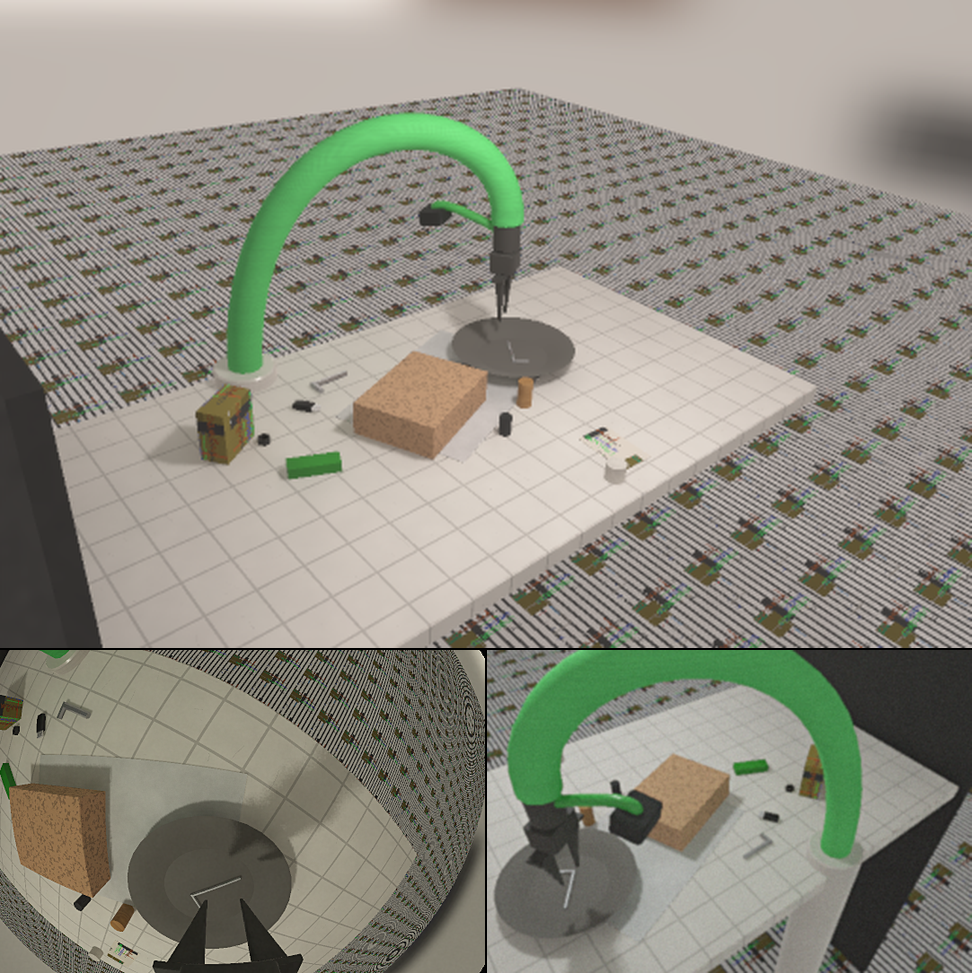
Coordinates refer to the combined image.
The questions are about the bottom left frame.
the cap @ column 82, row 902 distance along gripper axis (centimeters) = 5
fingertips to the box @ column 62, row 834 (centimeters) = 19
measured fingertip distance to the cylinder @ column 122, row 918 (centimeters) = 15
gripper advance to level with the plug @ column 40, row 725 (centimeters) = 5
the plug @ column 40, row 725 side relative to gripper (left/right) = left
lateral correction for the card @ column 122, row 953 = left
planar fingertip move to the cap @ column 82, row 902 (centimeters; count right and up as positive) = [-21, -7]
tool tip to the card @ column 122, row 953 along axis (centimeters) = 7
